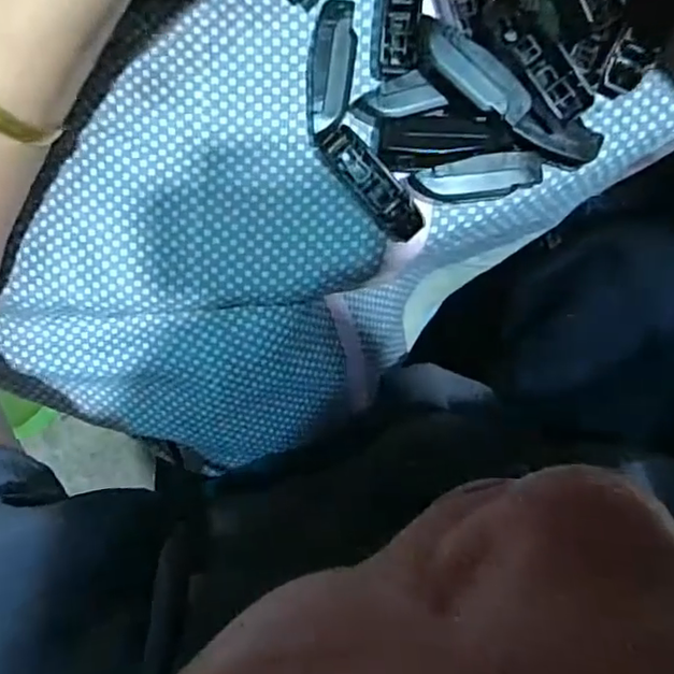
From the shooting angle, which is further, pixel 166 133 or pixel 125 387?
pixel 125 387

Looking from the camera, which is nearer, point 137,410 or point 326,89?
point 326,89

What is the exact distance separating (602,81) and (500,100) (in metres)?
0.054

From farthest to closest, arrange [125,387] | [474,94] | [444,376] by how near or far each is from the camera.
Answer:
[444,376], [125,387], [474,94]

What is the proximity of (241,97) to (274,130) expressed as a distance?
0.021m

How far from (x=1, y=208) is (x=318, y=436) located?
24.2 centimetres

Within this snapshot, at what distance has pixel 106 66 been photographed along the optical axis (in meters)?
0.294

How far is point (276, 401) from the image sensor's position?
0.410 m

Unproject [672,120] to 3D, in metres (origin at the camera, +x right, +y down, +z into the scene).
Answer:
(0.145, -0.093, 0.302)

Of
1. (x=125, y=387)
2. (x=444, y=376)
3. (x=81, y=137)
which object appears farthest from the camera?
(x=444, y=376)

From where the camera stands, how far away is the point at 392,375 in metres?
0.477

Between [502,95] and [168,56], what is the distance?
5.80 inches

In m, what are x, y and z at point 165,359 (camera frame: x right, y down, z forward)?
(-0.104, 0.014, 0.379)

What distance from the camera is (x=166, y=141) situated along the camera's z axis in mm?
297

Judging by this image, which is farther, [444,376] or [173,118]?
[444,376]

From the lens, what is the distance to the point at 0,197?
0.260 metres

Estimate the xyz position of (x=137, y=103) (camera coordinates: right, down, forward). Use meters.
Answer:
(-0.092, -0.106, 0.295)

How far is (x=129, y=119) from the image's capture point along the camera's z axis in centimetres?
29.5

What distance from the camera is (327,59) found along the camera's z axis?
28.0 cm

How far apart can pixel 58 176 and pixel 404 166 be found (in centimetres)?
15.8

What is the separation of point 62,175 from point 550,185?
0.732 feet

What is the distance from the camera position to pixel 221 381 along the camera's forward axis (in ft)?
1.303

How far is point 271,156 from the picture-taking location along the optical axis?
0.980 ft
